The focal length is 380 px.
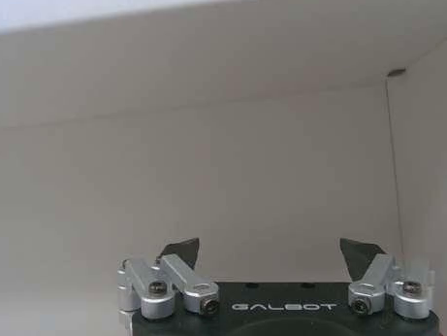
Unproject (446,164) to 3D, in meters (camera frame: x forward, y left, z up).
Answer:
(0.240, -0.147, 0.002)

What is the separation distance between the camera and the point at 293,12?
0.162 meters

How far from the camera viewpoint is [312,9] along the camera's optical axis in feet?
0.526

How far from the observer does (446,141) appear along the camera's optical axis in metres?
0.236

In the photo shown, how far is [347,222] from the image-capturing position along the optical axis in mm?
366

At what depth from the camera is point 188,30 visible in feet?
0.574

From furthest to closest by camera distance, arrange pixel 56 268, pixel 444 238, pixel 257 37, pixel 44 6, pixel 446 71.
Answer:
1. pixel 56 268
2. pixel 444 238
3. pixel 446 71
4. pixel 257 37
5. pixel 44 6

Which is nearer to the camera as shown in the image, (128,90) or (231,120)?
(128,90)

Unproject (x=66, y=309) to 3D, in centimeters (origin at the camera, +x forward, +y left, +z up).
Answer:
(41.5, 16.5, -15.0)

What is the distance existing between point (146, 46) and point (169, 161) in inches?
8.14

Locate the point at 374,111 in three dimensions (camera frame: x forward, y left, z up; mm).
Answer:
(357, -146, 54)

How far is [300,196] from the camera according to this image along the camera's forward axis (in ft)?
1.220

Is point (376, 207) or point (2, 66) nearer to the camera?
point (2, 66)

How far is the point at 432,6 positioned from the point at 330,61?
88 mm

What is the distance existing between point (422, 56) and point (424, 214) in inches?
4.74

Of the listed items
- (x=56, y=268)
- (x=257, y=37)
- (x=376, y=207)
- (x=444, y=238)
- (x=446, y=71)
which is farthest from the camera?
(x=56, y=268)

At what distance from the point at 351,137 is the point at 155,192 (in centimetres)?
20.4

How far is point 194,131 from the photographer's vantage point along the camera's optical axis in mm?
386

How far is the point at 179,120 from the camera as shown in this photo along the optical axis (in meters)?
0.388

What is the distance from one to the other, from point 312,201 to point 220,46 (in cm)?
21.3

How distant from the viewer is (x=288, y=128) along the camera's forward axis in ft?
1.217

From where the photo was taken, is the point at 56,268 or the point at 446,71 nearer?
the point at 446,71

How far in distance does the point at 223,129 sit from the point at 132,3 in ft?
0.773
